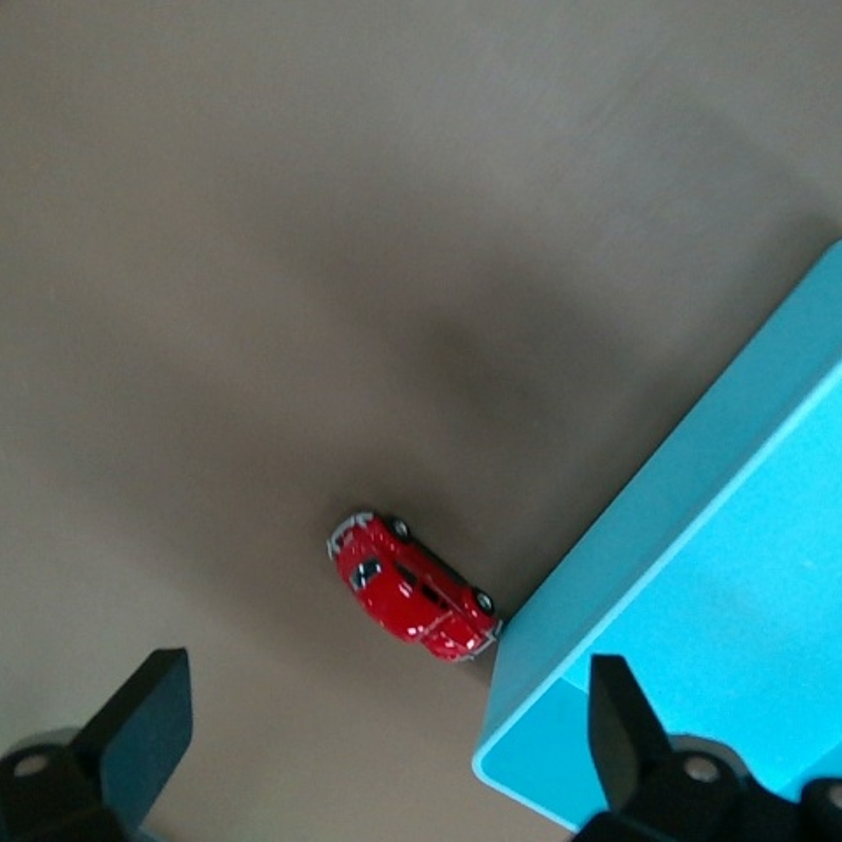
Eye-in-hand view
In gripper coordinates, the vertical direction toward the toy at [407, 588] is down.
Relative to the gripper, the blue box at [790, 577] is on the right.
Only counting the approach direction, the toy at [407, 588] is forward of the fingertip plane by 21.2 centimeters.
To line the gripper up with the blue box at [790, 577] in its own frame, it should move 21.5 centimeters to the right and 5.6 centimeters down.
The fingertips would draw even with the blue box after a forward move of 22.0 centimeters.
